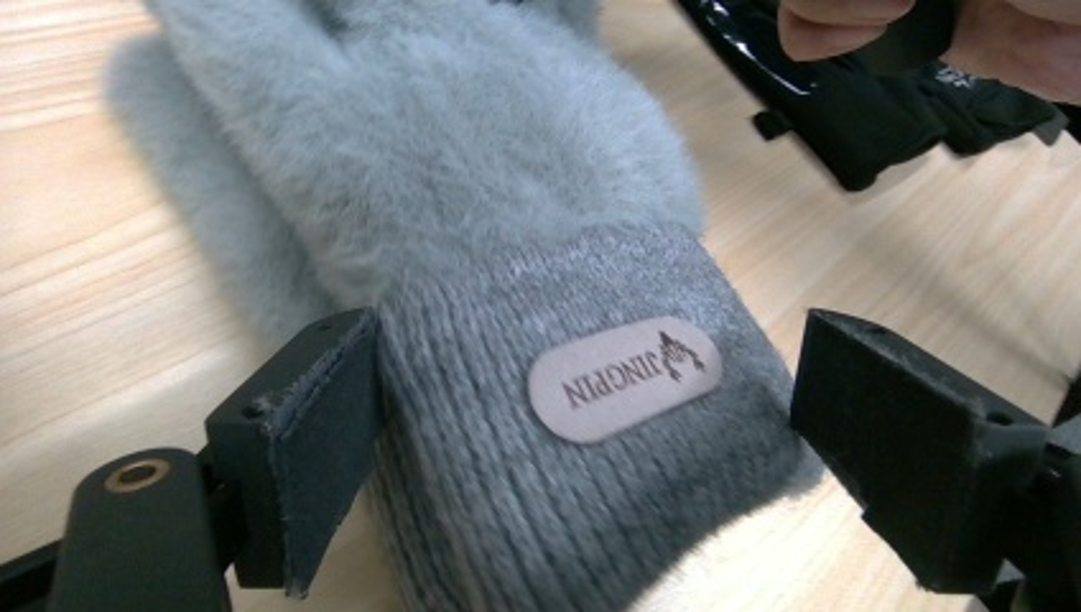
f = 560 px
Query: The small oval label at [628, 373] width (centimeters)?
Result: 1.6 centimetres
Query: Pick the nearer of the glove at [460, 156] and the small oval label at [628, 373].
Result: the small oval label
